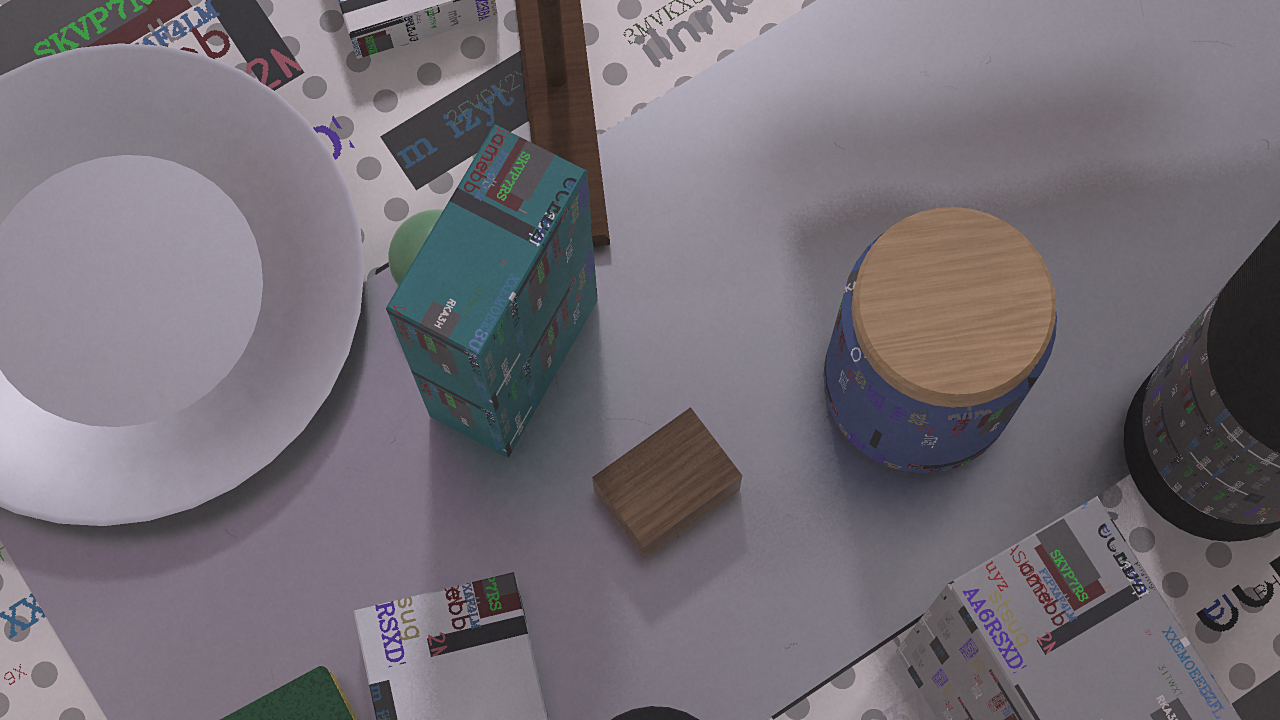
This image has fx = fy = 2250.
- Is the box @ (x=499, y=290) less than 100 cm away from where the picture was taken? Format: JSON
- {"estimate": true}
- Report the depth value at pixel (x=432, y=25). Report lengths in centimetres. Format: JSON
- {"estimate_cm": 103.6}
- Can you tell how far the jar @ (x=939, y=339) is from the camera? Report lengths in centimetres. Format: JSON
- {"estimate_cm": 87.8}
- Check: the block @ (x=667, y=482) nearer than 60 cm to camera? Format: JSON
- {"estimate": false}
